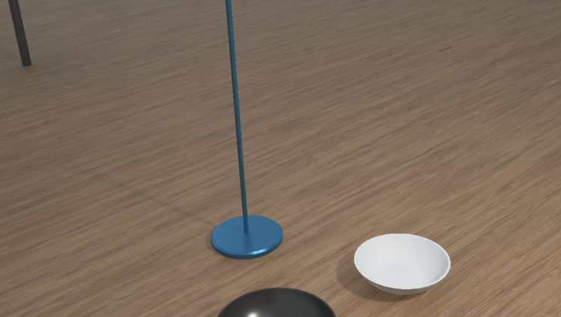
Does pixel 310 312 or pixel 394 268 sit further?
pixel 394 268

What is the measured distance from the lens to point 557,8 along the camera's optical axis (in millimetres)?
2538

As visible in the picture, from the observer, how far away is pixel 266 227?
1259 mm

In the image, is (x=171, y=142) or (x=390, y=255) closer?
(x=390, y=255)

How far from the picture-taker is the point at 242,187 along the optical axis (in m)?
1.198

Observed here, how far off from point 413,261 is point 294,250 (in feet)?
0.680

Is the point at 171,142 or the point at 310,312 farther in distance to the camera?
the point at 171,142

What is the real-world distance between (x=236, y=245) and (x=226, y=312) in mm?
217

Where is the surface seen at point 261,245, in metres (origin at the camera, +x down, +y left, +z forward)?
(0.151, 0.034, 1.208)

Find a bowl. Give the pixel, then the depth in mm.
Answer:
(401, 263), 1157 mm

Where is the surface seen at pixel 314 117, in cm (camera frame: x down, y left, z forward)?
(-10.4, -8.4, 173.4)

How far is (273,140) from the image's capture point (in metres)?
1.623

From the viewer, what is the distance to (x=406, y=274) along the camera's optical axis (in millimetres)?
1128

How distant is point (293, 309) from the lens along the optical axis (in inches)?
40.74

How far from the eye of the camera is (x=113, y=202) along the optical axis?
1396 mm

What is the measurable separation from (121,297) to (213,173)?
42.9 cm

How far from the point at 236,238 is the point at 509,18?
5.367 ft

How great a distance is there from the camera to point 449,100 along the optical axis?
179.1 centimetres
